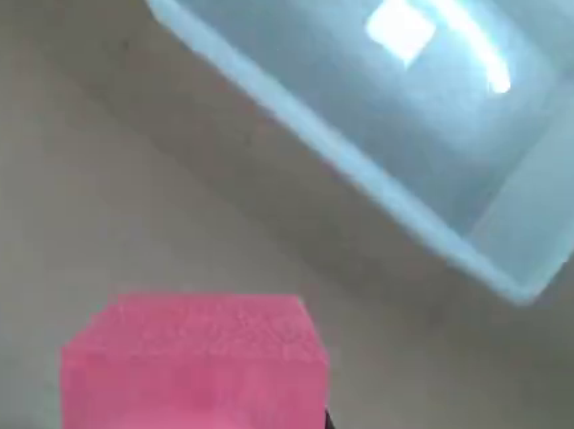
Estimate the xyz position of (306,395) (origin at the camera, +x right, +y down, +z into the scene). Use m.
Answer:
(0.004, 0.040, 0.113)

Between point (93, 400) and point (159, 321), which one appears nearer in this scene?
point (93, 400)

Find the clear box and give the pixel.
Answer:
[408, 74]

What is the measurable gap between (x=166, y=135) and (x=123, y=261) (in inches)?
3.91

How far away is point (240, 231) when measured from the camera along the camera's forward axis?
1.281ft

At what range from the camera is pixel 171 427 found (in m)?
0.109

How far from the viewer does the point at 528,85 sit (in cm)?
42.5

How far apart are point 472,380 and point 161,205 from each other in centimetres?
29.7

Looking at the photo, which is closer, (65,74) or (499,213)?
(65,74)

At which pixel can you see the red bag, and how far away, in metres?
(195, 393), 0.110 metres

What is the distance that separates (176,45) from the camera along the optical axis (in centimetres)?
36.7

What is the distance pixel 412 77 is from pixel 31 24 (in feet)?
0.928

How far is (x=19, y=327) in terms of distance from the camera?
0.364 metres

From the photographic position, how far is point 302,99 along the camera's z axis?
39.0 cm

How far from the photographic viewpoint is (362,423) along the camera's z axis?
429 mm

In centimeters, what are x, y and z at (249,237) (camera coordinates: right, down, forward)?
(-2.9, 1.8, 39.3)

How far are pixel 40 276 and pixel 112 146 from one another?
11.0 cm

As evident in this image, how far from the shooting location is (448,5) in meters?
0.404

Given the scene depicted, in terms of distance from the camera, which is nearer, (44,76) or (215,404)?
(215,404)
